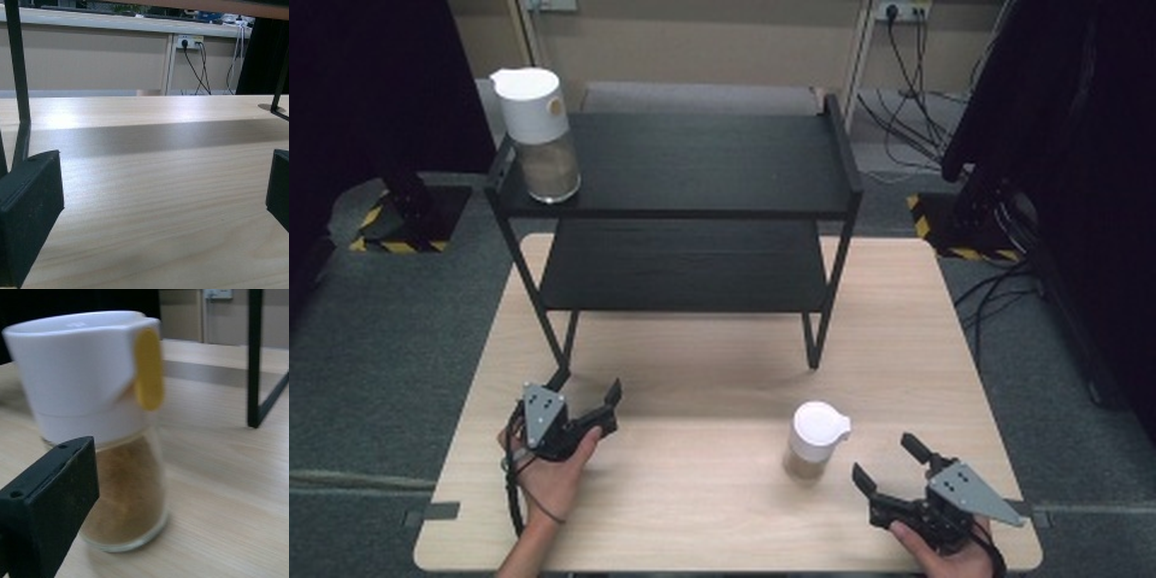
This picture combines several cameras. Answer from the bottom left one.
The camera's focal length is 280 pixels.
**Question:** Is the white pouring lid at x=84, y=366 less than 35 centimeters out from the lens? (Y/N)
**Answer:** Y

**Question:** For the spot at x=252, y=468 and the spot at x=190, y=365, whose distance to the camera is larger?
**Answer:** spot at x=190, y=365

**Question:** distance camera the spot at x=270, y=359
(in centimetres)
**Answer:** 53.3

**Question:** Which of these is closer to the viewer: the spot at x=268, y=448 or the spot at x=60, y=349?
**Answer:** spot at x=60, y=349

**Question:** At what distance from the camera does the spot at x=165, y=315 appear? (in centimetres)
**Answer:** 168.2

**Question:** So how far away from us is the spot at x=227, y=527 in this picture? (in centimetres)
**Answer:** 21.9

